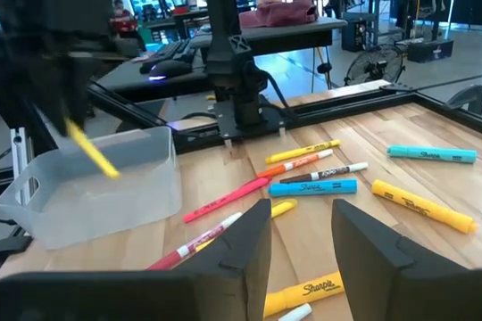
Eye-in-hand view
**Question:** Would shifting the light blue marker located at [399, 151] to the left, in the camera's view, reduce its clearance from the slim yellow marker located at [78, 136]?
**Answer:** yes

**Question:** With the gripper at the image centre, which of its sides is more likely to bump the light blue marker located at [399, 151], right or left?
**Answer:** right

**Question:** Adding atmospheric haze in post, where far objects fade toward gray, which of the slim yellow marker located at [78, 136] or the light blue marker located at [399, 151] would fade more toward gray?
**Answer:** the light blue marker

